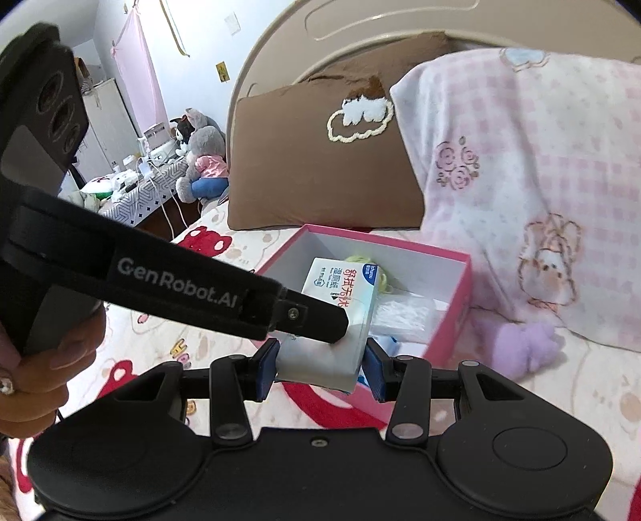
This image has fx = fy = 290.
**If I'm looking through this camera, how far away is the point at (x=176, y=374)? No need to be exact.**
It's about 80 mm away.

**Note to self: check how much farther the point at (x=160, y=201) is from the camera than the point at (x=546, y=221). No need to be exact.**
950 mm.

**Which is further into the scene, the point at (x=192, y=109) or the point at (x=548, y=369)?**
The more distant is the point at (x=192, y=109).

**What is the distance between the camera and the point at (x=296, y=82)? No need to be exact.**
That's 652 mm.

